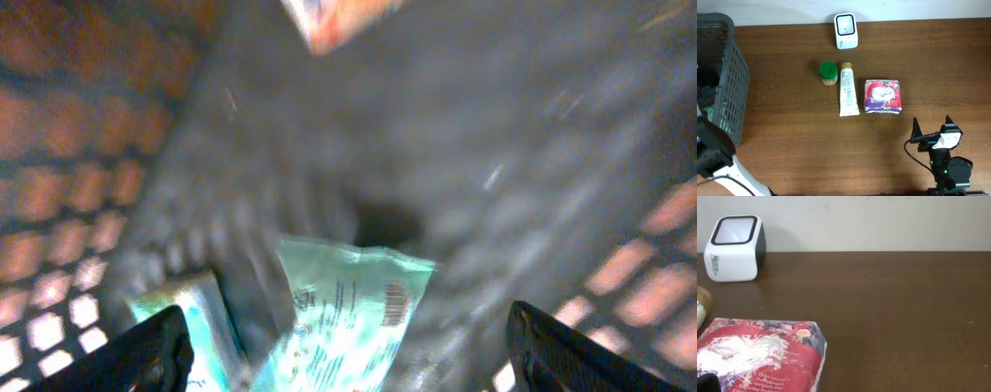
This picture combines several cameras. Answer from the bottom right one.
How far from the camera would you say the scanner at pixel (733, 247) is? Depth: 49.5 cm.
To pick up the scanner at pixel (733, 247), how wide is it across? Just about 10.4 cm.
